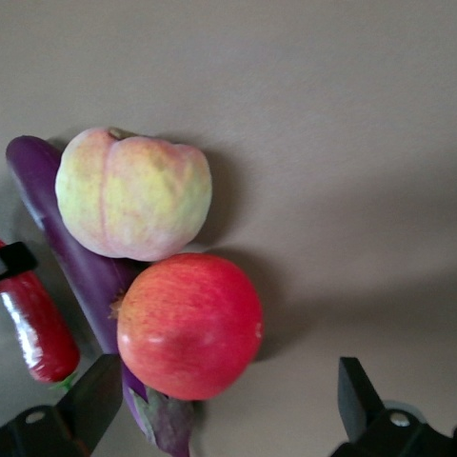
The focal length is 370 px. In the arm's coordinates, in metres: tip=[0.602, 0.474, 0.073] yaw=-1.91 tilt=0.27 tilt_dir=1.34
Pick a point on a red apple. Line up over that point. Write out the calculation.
Red apple: at (190, 324)
Spot straight below the gripper: (248, 340)
Error right in the picture ~ -0.024 m
Error up in the picture ~ 0.013 m
Picture right, in the arm's axes = (cos(yaw), sin(yaw)) = (cos(-1.91), sin(-1.91)) = (-0.333, -0.943)
Picture up, in the arm's axes = (-sin(yaw), cos(yaw)) = (0.943, -0.333)
Move = error right * picture right + error up * picture up = -0.024 * (-0.333, -0.943) + 0.013 * (0.943, -0.333) = (0.020, 0.018) m
Goal = tip + move = (0.602, 0.474) + (0.020, 0.018) = (0.622, 0.492) m
Distance to move = sqrt(0.020**2 + 0.018**2) = 0.027 m
Lined up already (within 0.02 m)? 0.027 >= 0.02, so no
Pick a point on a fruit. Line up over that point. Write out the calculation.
Fruit: at (133, 192)
Spot straight below the gripper: (248, 340)
Error right in the picture ~ -0.048 m
Error up in the picture ~ 0.076 m
Picture right, in the arm's axes = (cos(yaw), sin(yaw)) = (cos(-1.91), sin(-1.91)) = (-0.333, -0.943)
Picture up, in the arm's axes = (-sin(yaw), cos(yaw)) = (0.943, -0.333)
Move = error right * picture right + error up * picture up = -0.048 * (-0.333, -0.943) + 0.076 * (0.943, -0.333) = (0.088, 0.020) m
Goal = tip + move = (0.602, 0.474) + (0.088, 0.020) = (0.690, 0.494) m
Distance to move = sqrt(0.088**2 + 0.020**2) = 0.090 m
Lined up already (within 0.02 m)? 0.090 >= 0.02, so no
